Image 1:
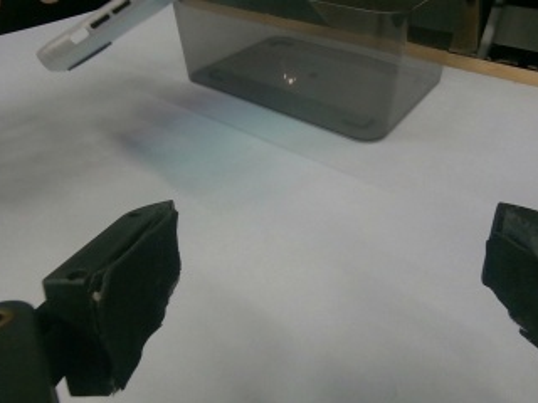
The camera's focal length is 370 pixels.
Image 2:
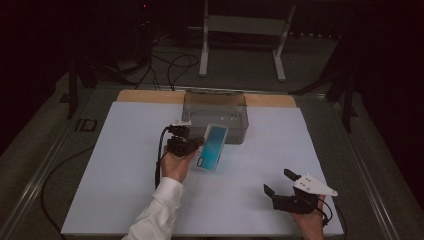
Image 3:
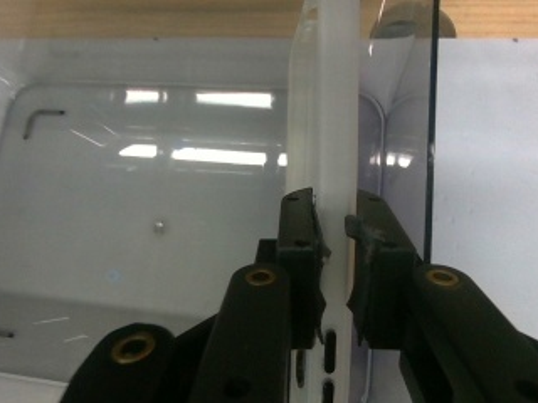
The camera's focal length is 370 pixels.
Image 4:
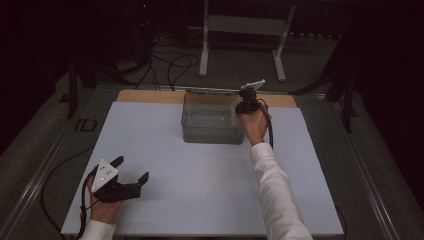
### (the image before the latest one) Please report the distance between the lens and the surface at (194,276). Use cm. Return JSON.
{"result_cm": 18.9}

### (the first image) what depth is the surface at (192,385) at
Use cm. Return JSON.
{"result_cm": 16.4}

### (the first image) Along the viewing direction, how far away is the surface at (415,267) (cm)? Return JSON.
{"result_cm": 20.1}

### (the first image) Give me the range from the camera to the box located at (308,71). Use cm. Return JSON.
{"result_cm": 28.4}

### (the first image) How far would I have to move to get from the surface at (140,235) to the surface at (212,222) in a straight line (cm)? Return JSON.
{"result_cm": 16.0}

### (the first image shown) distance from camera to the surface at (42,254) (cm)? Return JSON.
{"result_cm": 22.7}

